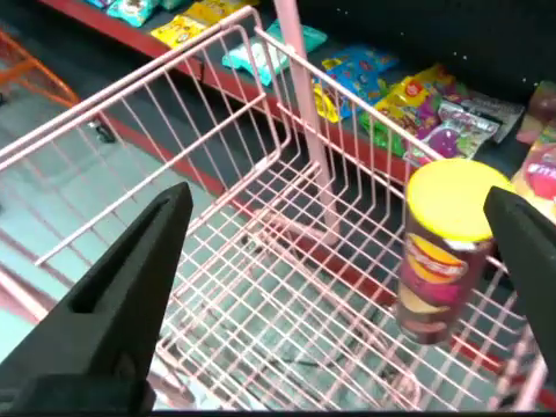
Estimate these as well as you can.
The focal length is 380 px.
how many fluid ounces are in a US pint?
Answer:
There are 16 US fluid ounces in a US pint.
Distance of the spot at [77, 30] from camera < 300 cm? Reply YES or NO.
Answer:
YES
Depth order question: does the spot at [495, 88] come after the spot at [78, 346] going away from the camera? Reply YES or NO.
Answer:
YES
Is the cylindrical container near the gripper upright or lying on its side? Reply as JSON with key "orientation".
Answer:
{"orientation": "upright"}
Do you think the spot at [411, 320] or the spot at [151, 48] is closer to the camera?
Answer:
spot at [411, 320]
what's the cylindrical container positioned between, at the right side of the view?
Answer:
the gripper's two fingers
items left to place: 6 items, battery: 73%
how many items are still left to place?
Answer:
6 items
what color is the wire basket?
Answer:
The wire basket is light pink.
Say the depth of the can at pixel [445, 261]. Report lengths in cm. Leave out the unit.
Answer:
24
